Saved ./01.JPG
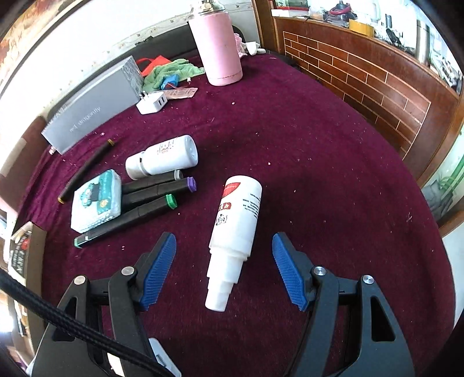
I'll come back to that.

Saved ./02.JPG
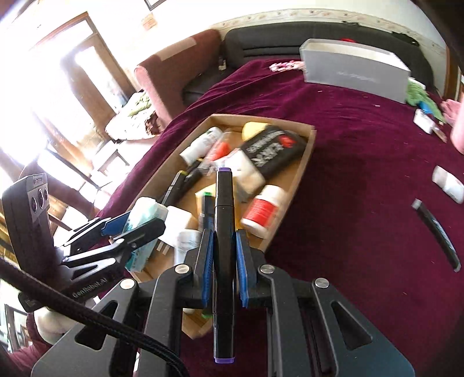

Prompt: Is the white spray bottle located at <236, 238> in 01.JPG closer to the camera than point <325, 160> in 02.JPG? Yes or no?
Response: yes

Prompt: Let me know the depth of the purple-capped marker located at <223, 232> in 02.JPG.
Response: roughly 109 mm

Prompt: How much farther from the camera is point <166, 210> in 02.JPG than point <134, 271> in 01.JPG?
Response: 108 mm

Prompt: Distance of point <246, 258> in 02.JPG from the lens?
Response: roughly 81 mm

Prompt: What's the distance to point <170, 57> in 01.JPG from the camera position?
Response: roughly 986 mm

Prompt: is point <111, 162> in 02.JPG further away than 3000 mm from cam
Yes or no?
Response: no

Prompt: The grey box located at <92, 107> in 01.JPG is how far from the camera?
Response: roughly 288 mm

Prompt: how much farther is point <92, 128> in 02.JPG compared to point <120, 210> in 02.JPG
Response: roughly 1907 mm

